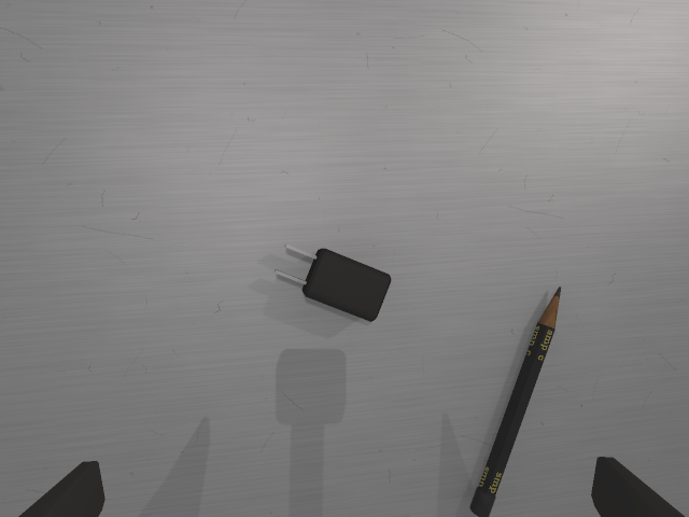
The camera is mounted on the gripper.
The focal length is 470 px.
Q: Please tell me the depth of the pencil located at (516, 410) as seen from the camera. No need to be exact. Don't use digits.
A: Two hundred forty millimetres
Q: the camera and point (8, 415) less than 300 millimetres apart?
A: Yes
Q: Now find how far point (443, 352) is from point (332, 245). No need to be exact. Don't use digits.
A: Eighty millimetres
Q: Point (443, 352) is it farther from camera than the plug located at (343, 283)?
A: Yes
